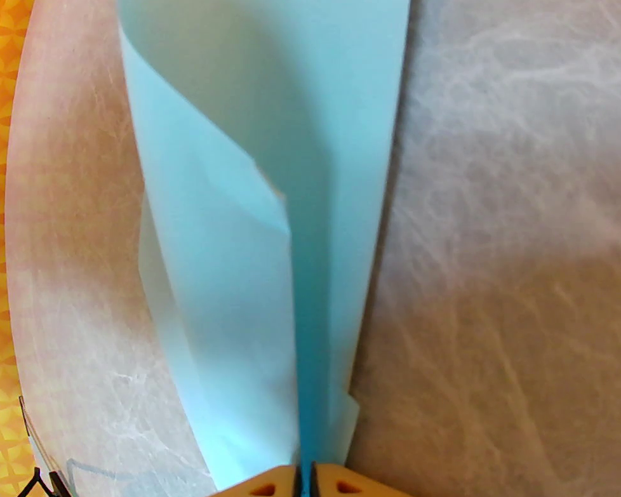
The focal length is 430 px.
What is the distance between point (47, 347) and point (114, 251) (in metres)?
0.193

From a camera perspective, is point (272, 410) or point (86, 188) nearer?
point (272, 410)

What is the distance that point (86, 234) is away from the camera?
0.195m

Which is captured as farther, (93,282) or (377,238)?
(93,282)

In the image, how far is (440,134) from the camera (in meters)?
0.070

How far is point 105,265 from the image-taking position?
0.577 ft

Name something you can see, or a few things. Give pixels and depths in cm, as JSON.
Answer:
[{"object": "paper", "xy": [277, 160], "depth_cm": 8.4}]

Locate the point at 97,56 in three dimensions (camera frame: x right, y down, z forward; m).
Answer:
(-0.113, -0.104, 0.189)

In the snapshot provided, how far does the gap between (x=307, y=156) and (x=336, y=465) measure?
0.213ft

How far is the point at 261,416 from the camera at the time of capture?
9.2 cm

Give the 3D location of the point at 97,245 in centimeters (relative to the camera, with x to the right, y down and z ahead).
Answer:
(-10.0, -0.2, 18.3)

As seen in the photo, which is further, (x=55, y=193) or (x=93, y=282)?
(x=55, y=193)

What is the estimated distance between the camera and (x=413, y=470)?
7.6cm

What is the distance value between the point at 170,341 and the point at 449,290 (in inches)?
3.92

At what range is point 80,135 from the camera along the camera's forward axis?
7.95 inches

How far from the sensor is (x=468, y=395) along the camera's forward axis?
68mm

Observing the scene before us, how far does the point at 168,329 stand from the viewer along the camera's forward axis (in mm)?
136
